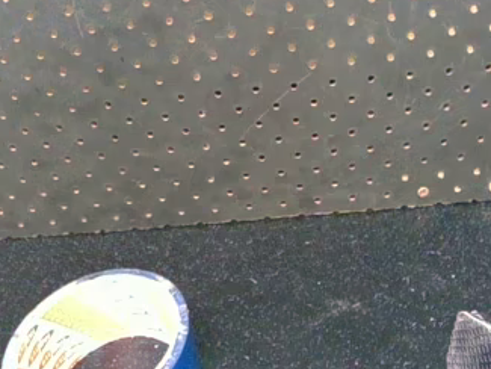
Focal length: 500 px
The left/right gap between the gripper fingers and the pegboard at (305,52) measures 49 millimeters to the right.
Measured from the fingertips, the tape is 209 millimeters away.
